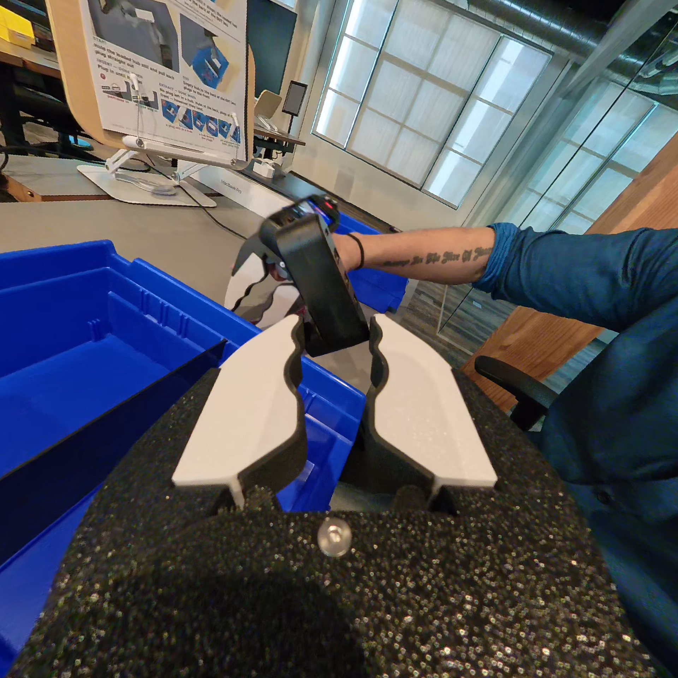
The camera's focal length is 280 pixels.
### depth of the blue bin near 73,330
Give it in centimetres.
27.0 cm

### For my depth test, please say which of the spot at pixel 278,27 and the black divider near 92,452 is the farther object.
the spot at pixel 278,27

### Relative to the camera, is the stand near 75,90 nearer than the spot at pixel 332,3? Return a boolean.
true

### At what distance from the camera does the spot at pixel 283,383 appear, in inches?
3.4 in

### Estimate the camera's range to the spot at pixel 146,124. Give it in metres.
0.480 m

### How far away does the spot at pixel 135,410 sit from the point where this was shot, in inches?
7.6 in

